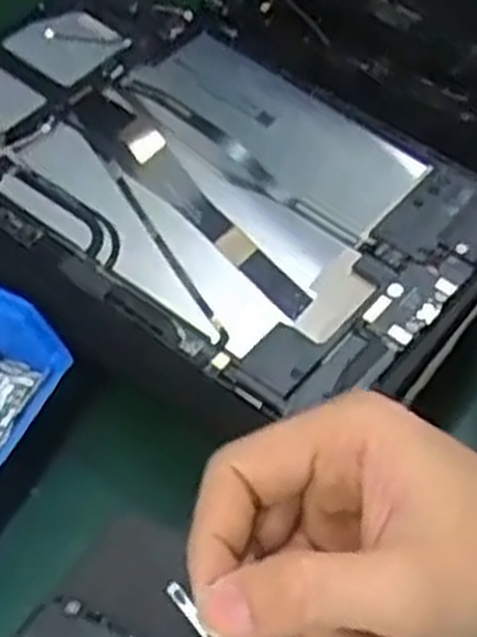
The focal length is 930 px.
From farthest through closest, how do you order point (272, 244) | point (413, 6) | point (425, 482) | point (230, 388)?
point (413, 6), point (272, 244), point (230, 388), point (425, 482)

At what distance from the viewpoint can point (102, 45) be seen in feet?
1.474

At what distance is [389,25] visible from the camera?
44.5cm

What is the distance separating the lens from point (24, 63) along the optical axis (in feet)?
1.437

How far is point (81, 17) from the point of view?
45.8 centimetres

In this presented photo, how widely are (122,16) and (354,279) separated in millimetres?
177

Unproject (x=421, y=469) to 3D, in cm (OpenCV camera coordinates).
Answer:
(5.3, 4.4, 26.3)

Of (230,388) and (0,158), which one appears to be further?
(0,158)

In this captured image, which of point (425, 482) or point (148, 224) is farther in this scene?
point (148, 224)

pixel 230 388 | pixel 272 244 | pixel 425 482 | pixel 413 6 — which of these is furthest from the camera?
pixel 413 6

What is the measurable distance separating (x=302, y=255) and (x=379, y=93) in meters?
0.130

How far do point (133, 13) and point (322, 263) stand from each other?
0.161 meters

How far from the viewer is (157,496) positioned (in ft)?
1.185

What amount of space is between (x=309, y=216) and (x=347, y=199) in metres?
0.017

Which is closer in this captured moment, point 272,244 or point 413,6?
point 272,244

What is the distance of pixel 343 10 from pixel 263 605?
309 mm

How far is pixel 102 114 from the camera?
1.384ft

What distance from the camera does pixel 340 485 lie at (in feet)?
0.883

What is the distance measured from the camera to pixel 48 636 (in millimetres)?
301

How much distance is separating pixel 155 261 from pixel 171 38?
4.98 inches

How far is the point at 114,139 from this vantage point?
16.12 inches

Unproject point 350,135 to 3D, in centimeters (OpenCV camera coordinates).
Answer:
(4.8, -7.6, 41.5)

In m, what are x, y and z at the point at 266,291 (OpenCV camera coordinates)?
(0.011, -0.009, 0.368)
